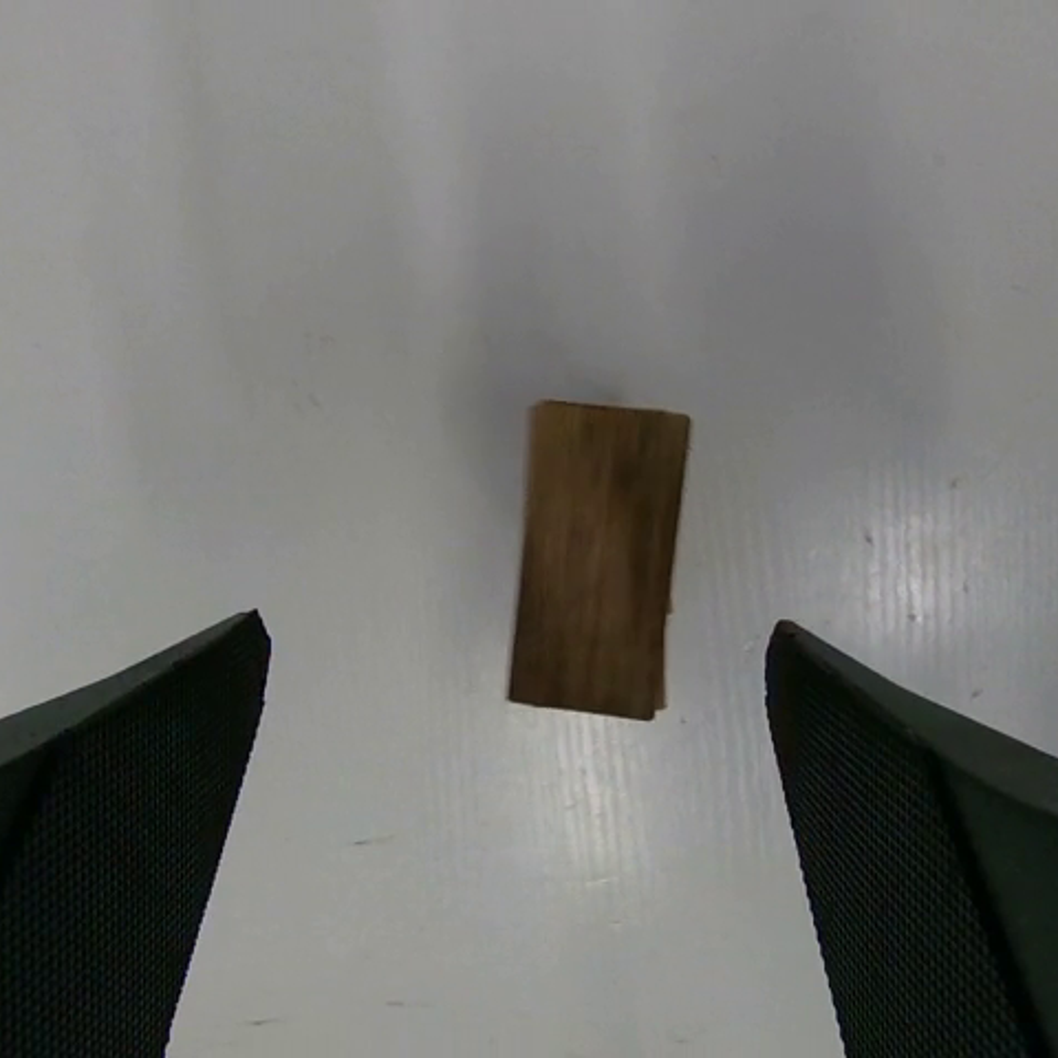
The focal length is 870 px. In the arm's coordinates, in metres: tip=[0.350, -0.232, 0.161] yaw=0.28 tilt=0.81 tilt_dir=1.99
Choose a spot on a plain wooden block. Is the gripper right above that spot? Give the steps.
Plain wooden block: pixel (605, 463)
Going straight down, the gripper lands at: (543, 603)
Error right in the picture ≈ 0.013 m
Error up in the picture ≈ 0.031 m
Picture right, in the arm's axes = (cos(yaw), sin(yaw)) = (cos(0.28), sin(0.28)) = (0.961, 0.276)
Picture up, in the arm's axes = (-sin(yaw), cos(yaw)) = (-0.276, 0.961)
Move = error right × picture right + error up × picture up = 0.013 × (0.961, 0.276) + 0.031 × (-0.276, 0.961) = (0.004, 0.033) m
Target = tip + move = (0.350, -0.232) + (0.004, 0.033) = (0.354, -0.199) m
Distance to move = √(0.004² + 0.033²) = 0.033 m
Lined up (within 0.02 m)? 0.033 ≥ 0.02, so no
